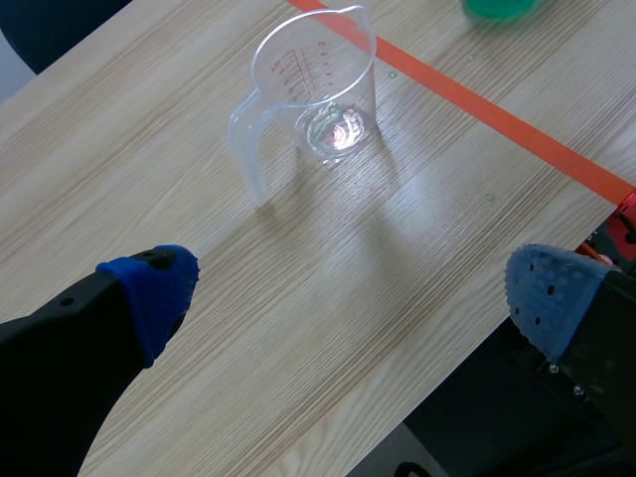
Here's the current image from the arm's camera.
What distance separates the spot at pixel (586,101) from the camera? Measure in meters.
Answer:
0.306 m.
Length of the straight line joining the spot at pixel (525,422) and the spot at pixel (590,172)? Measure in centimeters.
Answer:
28.5 cm.
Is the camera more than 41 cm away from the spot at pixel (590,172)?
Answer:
No.
